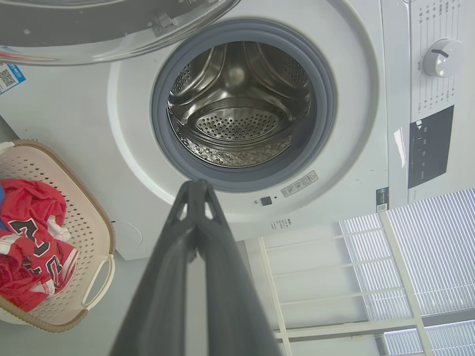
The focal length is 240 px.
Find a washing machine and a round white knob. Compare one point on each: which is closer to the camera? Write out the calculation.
Washing machine: at (260, 97), depth ~ 78.8 cm
Round white knob: at (442, 57), depth ~ 35.3 cm
Compare the depths: 35.3 < 78.8
Closer to the camera: round white knob
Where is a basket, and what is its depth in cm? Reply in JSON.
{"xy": [22, 159], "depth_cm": 44.7}
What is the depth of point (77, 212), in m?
0.533
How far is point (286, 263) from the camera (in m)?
1.911
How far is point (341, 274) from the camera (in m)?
1.734
